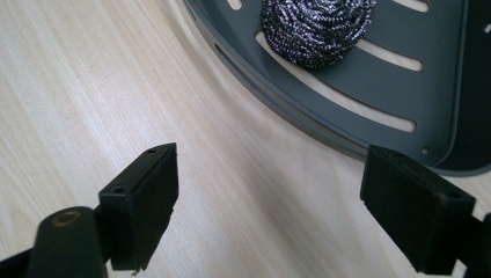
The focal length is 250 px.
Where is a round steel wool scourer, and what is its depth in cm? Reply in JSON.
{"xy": [314, 29], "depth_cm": 13.0}
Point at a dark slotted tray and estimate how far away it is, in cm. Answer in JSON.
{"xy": [439, 96], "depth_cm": 16.0}
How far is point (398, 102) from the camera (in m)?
0.16
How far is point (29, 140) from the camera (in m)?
0.17
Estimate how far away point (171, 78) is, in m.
0.17
